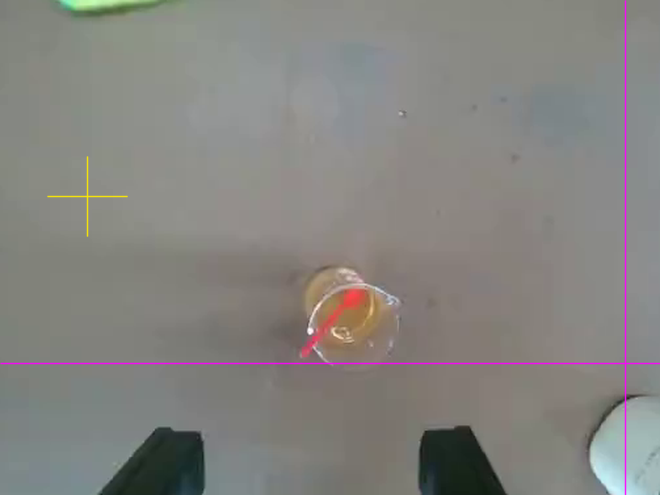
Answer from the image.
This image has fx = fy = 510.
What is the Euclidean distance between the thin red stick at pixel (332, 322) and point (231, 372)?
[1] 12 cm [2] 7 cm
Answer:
1
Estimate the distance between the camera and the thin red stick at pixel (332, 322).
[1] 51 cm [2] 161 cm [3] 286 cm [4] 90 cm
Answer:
1
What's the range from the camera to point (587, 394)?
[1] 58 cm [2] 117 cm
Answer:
1
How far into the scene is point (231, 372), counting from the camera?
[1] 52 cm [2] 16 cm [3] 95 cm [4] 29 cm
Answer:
1
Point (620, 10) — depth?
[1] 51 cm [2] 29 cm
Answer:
1
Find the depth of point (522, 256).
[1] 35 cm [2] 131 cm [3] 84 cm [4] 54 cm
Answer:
4
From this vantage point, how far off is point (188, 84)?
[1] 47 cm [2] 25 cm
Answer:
1
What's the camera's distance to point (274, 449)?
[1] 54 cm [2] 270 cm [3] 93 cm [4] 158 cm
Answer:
1
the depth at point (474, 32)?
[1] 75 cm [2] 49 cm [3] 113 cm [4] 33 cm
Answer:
2
